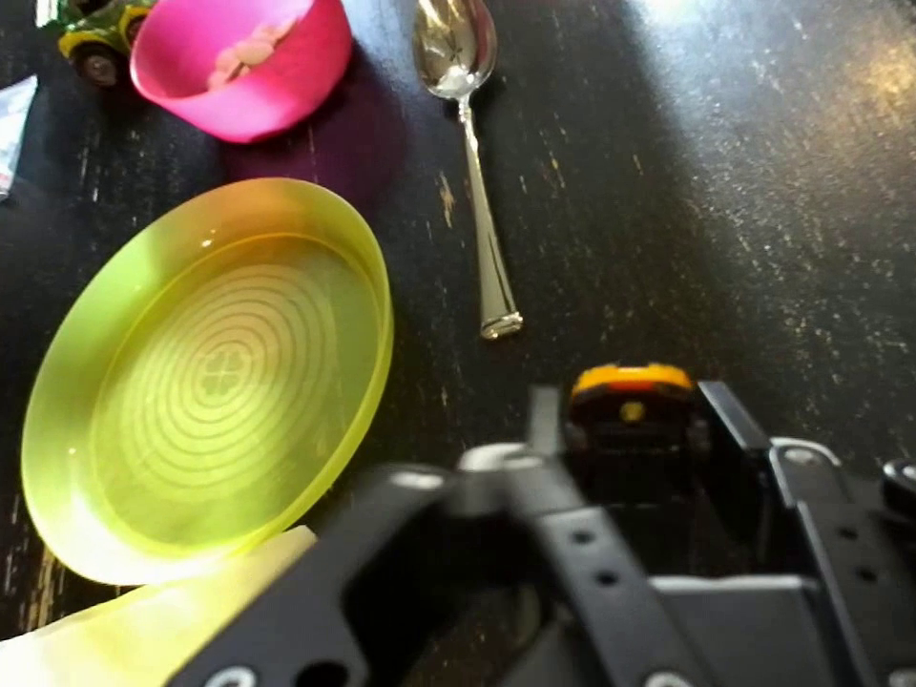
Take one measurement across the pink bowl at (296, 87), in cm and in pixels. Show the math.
Physical span ≈ 11.0 cm
Edges: (130, 72), (344, 72)
Span in the image = 344 - 130 = 214 px
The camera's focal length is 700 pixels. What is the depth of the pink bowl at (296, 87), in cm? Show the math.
Depth = focal length × physical span / span in the image = 700 × 11.0 / 214 = 36.0 cm
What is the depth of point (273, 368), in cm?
31.0
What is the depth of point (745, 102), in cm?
28.3
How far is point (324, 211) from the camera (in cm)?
31.7
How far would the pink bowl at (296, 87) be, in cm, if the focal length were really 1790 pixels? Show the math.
Depth = focal length × physical span / span in the image = 1790 × 11.0 / 214 = 92.0 cm
